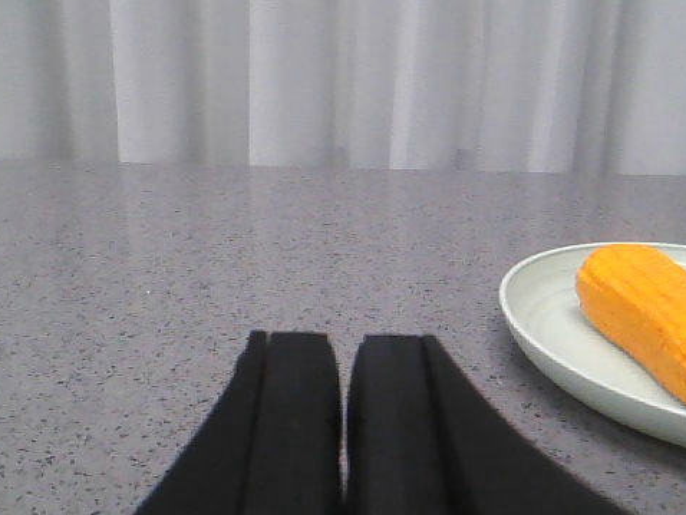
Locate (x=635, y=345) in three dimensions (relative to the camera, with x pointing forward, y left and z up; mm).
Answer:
(329, -135, -40)

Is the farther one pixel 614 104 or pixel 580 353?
pixel 614 104

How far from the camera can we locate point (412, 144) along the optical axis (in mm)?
707

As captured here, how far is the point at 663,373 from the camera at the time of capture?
12.14 inches

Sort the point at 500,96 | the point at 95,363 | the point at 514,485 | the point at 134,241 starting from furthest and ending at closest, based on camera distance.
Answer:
the point at 500,96
the point at 134,241
the point at 95,363
the point at 514,485

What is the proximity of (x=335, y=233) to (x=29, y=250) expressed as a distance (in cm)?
21.4

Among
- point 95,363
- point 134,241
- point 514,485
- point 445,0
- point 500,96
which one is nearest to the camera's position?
point 514,485

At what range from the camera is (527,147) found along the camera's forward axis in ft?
2.338

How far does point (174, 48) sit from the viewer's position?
692 millimetres

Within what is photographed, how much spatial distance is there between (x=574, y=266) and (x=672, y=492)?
0.179 meters

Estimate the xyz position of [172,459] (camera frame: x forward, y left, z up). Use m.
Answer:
(0.272, 0.064, -0.076)

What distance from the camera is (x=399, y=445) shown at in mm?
90

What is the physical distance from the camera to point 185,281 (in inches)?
17.28

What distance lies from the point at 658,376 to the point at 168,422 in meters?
0.213

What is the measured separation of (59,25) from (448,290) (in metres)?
0.507

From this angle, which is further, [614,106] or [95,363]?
[614,106]

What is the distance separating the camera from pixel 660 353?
1.013ft

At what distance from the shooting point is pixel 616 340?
0.346 metres

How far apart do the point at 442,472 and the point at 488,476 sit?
0.036 feet

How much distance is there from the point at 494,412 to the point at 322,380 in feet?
0.081

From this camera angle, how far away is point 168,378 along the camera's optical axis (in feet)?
1.080

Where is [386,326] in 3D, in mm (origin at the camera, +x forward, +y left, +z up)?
(381, -24, -37)

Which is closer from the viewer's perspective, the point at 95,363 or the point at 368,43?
the point at 95,363
